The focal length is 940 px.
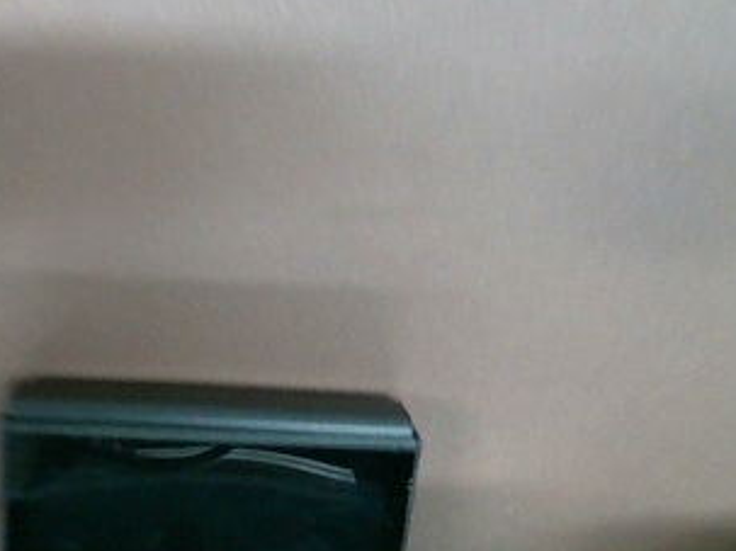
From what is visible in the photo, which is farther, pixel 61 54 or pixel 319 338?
pixel 319 338

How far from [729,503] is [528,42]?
100 mm

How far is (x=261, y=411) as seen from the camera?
0.162 meters

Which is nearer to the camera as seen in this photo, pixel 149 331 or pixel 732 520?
pixel 149 331

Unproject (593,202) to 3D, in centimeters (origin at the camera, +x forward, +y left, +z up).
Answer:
(17.3, -3.9, 1.3)

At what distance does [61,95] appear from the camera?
150 millimetres

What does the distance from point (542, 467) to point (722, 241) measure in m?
0.053

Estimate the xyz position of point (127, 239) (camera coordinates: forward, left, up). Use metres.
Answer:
(0.159, 0.042, 0.006)

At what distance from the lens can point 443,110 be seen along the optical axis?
16.3 cm

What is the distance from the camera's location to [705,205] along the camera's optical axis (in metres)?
0.177

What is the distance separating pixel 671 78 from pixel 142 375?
0.346 ft

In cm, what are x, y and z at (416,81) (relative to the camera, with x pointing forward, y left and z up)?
(16.1, -0.8, 3.3)

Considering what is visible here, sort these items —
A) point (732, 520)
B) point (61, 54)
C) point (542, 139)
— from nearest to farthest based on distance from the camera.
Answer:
point (61, 54), point (542, 139), point (732, 520)

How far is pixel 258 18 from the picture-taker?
0.502ft

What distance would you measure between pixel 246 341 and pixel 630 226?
0.071m

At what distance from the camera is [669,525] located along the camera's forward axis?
194mm

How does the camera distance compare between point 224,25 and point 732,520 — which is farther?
point 732,520

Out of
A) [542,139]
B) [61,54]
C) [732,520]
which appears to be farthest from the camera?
[732,520]

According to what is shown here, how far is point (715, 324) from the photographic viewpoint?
0.184m

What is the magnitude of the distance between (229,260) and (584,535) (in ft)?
0.293

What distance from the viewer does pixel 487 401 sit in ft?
0.591

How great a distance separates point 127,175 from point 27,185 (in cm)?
1.7

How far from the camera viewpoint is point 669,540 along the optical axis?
0.195 metres
